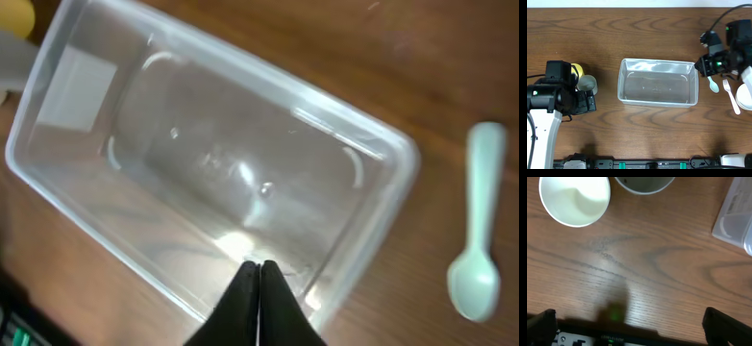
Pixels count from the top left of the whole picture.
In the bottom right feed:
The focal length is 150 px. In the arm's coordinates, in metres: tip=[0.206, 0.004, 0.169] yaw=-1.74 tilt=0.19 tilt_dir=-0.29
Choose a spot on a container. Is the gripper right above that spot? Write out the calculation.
Container: at (750, 221)
Going straight down, the gripper lands at: (624, 252)
Offset right in the picture ≈ 0.140 m
Offset up in the picture ≈ 0.057 m
Picture right, in the arm's axes = (cos(yaw), sin(yaw)) = (cos(-1.74), sin(-1.74)) = (-0.168, -0.986)
Picture up, in the arm's axes = (-sin(yaw), cos(yaw)) = (0.986, -0.168)
Move = offset right × picture right + offset up × picture up = 0.140 × (-0.168, -0.986) + 0.057 × (0.986, -0.168) = (0.033, -0.148) m
New position = tip + move = (0.206, 0.004) + (0.033, -0.148) = (0.239, -0.144) m
Distance to move = √(0.033² + (-0.148)²) = 0.152 m
Lined up (within 0.02 m)? 0.152 ≥ 0.02, so no
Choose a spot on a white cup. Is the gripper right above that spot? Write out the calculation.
White cup: at (575, 199)
Going straight down, the gripper lands at: (624, 252)
Offset right in the picture ≈ -0.076 m
Offset up in the picture ≈ 0.088 m
Picture right, in the arm's axes = (cos(yaw), sin(yaw)) = (cos(-1.74), sin(-1.74)) = (-0.168, -0.986)
Picture up, in the arm's axes = (-sin(yaw), cos(yaw)) = (0.986, -0.168)
Move = offset right × picture right + offset up × picture up = -0.076 × (-0.168, -0.986) + 0.088 × (0.986, -0.168) = (0.100, 0.060) m
New position = tip + move = (0.206, 0.004) + (0.100, 0.060) = (0.306, 0.064) m
Distance to move = √(0.100² + 0.060²) = 0.117 m
Lined up (within 0.02 m)? 0.117 ≥ 0.02, so no
